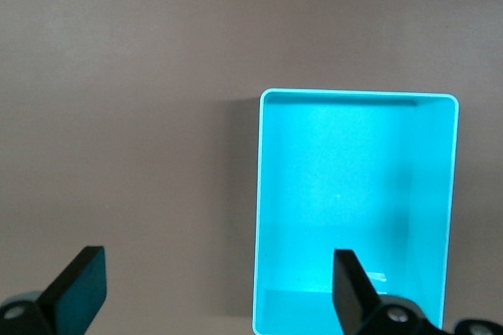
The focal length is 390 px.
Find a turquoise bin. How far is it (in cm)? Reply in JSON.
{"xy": [356, 173], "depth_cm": 57.8}
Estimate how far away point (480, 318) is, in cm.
58.7
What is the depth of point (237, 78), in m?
0.575
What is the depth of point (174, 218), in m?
0.590
